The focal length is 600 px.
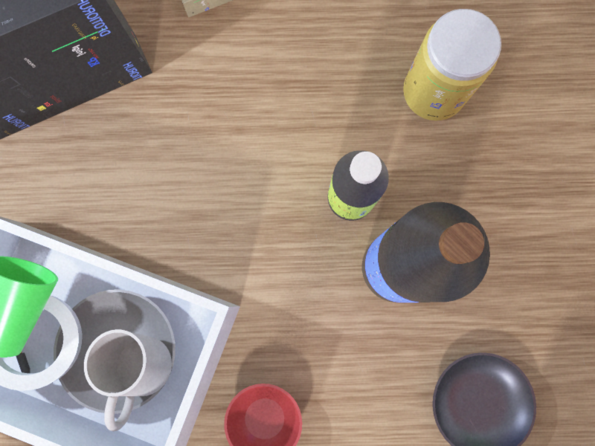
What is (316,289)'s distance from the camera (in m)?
0.75

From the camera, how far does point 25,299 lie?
24.01 inches

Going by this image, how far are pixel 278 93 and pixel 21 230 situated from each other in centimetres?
35.4

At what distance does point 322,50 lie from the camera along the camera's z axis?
79.2 centimetres

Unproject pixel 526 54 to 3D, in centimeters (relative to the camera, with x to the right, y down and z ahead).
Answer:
(30.2, -22.2, 79.0)

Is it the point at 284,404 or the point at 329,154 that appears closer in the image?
the point at 284,404

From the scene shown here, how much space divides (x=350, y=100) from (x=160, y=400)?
0.45 m

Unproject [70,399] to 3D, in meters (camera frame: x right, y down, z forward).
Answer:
(-0.277, 0.215, 0.730)

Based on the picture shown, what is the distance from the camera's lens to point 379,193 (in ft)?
2.08

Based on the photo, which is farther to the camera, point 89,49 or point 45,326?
point 45,326

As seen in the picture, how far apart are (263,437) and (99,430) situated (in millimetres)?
192

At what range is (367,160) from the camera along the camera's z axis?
593 millimetres

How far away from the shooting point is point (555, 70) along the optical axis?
787 mm

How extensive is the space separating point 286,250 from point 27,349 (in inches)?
13.44

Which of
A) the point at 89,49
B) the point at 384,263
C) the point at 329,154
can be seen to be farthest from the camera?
the point at 329,154

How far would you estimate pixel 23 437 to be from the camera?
612mm

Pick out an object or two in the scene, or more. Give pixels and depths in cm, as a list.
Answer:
- bottle (428, 256): 47.9 cm

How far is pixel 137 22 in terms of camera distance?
79.8 centimetres
